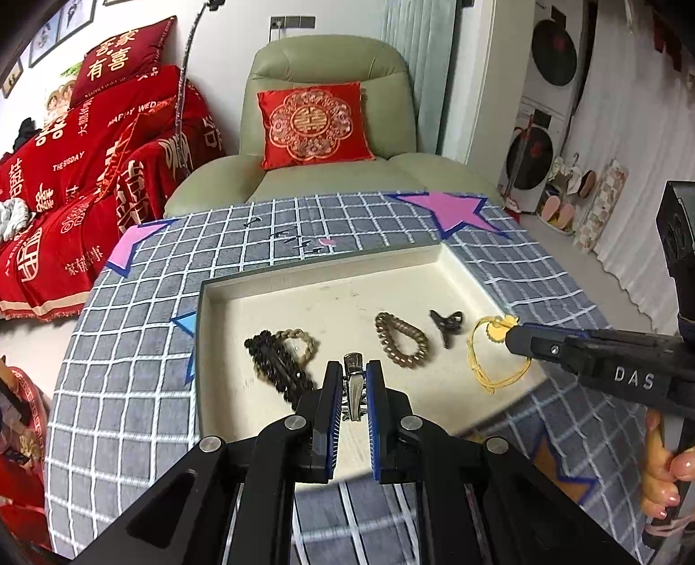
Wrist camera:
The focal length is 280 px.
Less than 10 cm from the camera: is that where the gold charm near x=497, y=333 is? No
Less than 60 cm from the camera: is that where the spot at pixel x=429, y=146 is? No
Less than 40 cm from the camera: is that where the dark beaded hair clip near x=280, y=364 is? Yes
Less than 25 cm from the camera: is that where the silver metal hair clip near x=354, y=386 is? Yes
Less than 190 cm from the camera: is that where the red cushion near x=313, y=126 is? Yes
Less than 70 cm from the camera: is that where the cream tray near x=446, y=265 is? Yes
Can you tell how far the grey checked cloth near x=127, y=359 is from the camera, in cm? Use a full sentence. The distance between the camera and the grey checked cloth near x=127, y=359 comes out to 21.9 cm.
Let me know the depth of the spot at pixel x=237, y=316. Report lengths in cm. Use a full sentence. Along the camera's viewing axis, the spot at pixel x=237, y=316 is 27.2 cm out.
